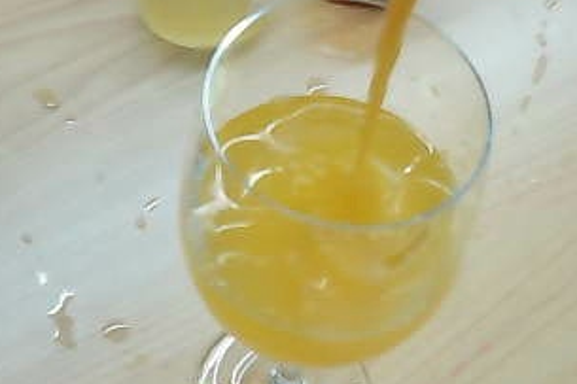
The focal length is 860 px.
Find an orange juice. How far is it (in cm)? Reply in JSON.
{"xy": [313, 254], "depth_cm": 19.6}
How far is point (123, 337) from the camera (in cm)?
36.3
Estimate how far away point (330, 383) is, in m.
0.364
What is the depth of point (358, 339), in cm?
20.7
